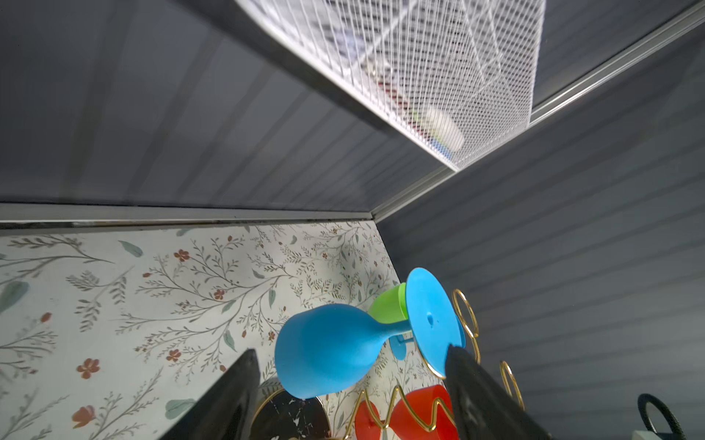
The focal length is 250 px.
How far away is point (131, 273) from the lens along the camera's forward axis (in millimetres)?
308

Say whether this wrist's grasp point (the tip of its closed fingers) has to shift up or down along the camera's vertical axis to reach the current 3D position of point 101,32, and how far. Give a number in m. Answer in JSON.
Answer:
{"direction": "up", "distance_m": 0.180}

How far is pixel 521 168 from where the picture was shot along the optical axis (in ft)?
2.260

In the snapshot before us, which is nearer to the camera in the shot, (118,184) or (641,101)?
(118,184)

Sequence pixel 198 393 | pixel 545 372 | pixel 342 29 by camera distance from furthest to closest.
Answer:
pixel 545 372
pixel 198 393
pixel 342 29

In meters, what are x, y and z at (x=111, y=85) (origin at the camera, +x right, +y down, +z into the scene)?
(-0.210, -0.110, 0.214)

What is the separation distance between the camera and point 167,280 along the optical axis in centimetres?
33.4

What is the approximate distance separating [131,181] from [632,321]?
1.003 meters

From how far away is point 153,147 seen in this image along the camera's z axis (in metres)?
0.288

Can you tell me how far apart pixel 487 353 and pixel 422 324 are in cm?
72.6

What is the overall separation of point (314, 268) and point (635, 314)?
29.24 inches

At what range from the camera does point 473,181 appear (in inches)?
29.87

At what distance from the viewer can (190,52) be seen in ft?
0.711

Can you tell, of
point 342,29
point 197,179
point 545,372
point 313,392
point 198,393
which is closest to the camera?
point 342,29

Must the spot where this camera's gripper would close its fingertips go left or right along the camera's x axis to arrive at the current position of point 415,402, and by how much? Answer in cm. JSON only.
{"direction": "right", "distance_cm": 10.3}

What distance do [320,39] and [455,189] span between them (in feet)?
2.491

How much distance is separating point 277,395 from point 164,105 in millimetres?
374

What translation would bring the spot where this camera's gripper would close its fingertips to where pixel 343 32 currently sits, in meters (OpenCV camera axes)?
(-0.004, -0.132, 0.020)

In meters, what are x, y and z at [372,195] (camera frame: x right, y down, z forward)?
(0.061, -0.072, 0.768)

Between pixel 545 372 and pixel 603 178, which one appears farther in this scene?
pixel 545 372

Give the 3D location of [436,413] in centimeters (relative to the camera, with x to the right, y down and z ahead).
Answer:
(12.6, 27.3, 37.1)

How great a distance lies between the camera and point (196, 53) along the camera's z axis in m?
0.219

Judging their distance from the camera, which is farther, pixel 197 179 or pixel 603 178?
pixel 603 178

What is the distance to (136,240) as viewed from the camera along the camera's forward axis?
32.7cm

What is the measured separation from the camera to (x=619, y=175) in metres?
0.579

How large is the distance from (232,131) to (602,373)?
928mm

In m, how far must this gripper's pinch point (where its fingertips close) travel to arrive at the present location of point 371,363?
0.148
